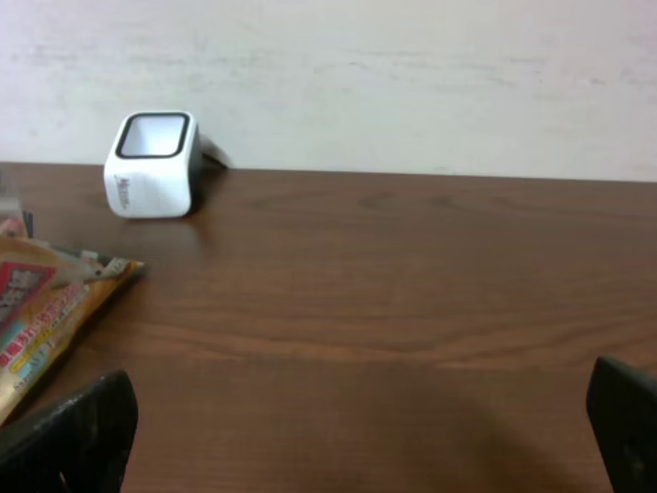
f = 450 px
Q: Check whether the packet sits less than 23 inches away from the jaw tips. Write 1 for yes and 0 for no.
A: 1
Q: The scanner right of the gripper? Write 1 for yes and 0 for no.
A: 0
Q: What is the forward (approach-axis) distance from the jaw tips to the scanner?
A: About 15.0 inches, forward only.
